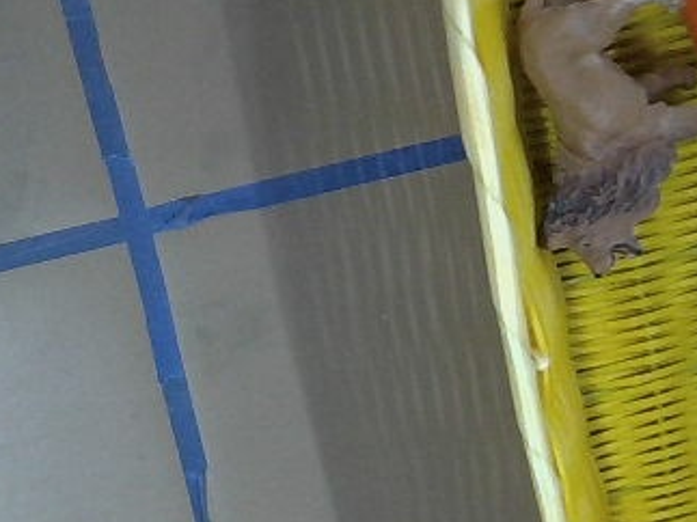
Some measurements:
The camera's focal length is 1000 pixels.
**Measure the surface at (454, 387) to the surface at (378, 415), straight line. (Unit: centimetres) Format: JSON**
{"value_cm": 3.2}

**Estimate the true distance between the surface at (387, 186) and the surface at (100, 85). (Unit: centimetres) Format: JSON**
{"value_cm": 11.2}

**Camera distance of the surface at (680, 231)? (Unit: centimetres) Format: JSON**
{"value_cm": 39.8}

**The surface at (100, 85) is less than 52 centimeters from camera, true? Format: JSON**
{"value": true}

